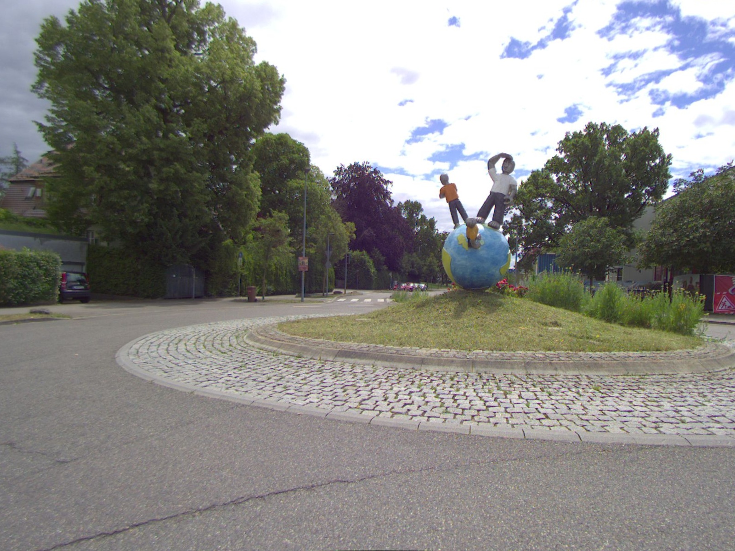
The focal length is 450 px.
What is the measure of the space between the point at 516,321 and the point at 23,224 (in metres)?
27.4

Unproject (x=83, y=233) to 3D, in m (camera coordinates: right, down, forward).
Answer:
(-19.41, -2.79, 31.71)

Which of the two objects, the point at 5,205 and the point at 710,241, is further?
the point at 5,205

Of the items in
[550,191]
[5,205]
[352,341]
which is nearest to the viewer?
[352,341]

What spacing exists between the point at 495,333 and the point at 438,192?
17.9 feet

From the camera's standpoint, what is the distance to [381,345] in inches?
300

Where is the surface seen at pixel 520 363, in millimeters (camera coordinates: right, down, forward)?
(2257, 1250, 6565)

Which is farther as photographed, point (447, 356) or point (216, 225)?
point (216, 225)

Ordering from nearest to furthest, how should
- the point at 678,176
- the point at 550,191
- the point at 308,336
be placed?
the point at 308,336, the point at 678,176, the point at 550,191

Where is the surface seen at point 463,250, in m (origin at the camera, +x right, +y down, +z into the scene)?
(2.50, -0.61, 11.65)

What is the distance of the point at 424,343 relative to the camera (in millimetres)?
7702

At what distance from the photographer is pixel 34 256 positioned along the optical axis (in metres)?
19.1

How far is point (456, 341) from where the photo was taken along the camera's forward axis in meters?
7.59

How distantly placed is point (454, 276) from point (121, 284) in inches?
865

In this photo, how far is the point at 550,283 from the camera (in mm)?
13088

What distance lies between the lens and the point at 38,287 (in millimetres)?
19132

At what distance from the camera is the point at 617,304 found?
12.1 m

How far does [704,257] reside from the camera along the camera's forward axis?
22666mm

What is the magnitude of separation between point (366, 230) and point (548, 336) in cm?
6662

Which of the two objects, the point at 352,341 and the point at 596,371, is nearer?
the point at 596,371

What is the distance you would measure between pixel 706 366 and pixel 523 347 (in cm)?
298

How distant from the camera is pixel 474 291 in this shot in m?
11.8

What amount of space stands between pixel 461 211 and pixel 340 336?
5675 millimetres
